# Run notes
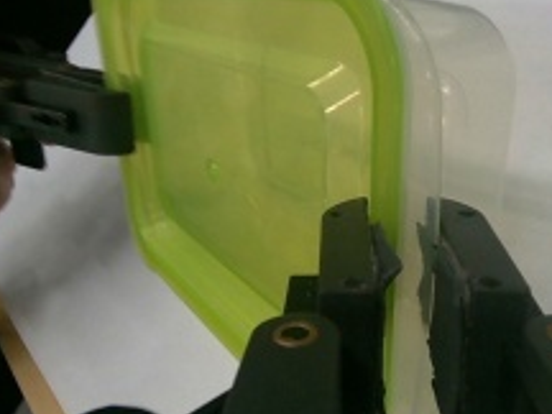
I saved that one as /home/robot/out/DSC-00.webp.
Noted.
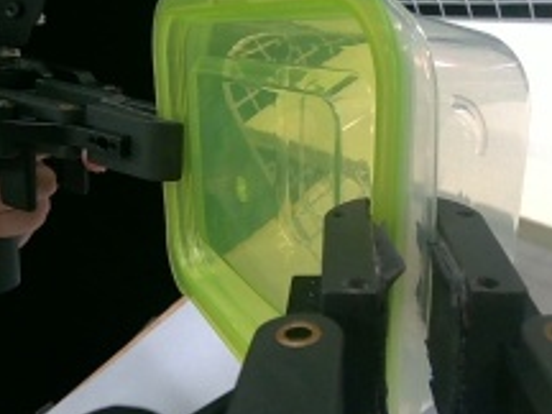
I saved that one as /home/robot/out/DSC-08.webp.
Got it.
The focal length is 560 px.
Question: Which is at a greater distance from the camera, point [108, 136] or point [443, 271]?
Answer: point [108, 136]

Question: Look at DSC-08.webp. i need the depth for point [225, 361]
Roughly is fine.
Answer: 52 cm

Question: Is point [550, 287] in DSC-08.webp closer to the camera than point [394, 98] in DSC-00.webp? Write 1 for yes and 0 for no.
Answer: 0

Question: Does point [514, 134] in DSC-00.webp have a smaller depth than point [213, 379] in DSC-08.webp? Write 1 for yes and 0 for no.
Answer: 1

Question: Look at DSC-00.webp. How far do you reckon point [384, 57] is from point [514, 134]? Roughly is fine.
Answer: 10 cm

